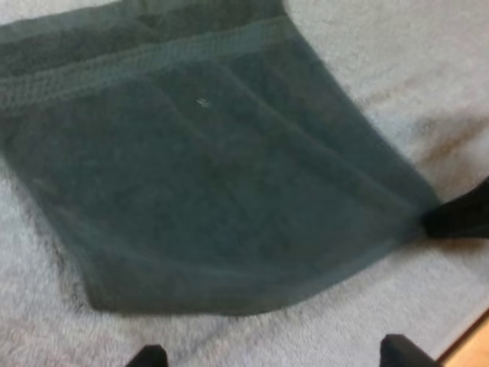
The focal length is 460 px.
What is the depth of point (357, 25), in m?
0.398
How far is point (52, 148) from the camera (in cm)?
28.2
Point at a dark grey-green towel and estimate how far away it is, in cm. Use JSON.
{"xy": [206, 173], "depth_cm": 30.9}
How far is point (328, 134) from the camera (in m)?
0.353
